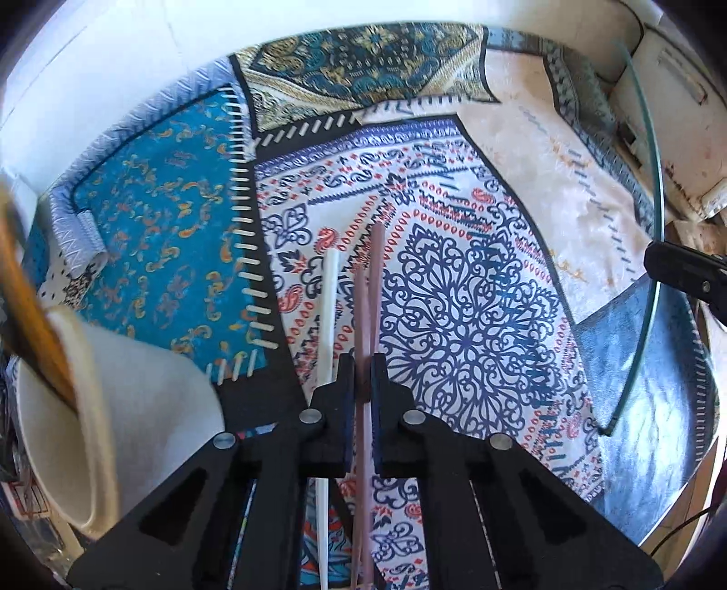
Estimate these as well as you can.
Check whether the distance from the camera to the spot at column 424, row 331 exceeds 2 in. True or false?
true
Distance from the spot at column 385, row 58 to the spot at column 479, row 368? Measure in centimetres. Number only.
26.4
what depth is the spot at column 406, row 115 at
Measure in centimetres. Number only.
19.1
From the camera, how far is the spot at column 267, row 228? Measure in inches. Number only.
6.3
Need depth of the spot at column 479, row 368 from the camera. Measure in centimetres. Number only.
13.8
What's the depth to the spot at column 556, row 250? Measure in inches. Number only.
6.2
